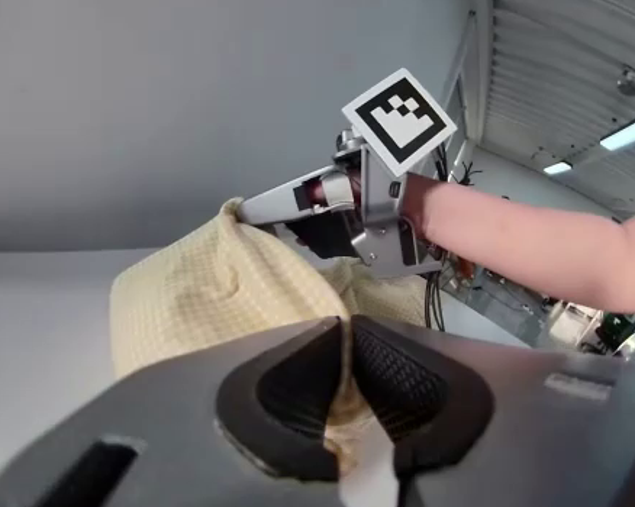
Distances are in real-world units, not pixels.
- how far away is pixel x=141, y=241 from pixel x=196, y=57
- Best guess: 36.0 cm.
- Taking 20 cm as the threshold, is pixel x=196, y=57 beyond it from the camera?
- Yes.
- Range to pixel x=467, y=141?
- 343.0 cm.
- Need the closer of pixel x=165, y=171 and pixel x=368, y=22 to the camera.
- Pixel x=165, y=171 is in front.
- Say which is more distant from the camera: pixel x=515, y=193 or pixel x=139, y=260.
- Pixel x=515, y=193.
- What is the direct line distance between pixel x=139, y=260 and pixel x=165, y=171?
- That's roughly 17.2 cm.
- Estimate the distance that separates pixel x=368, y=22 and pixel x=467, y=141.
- The distance is about 444.5 cm.
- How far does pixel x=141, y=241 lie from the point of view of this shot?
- Maybe 38.1 cm.
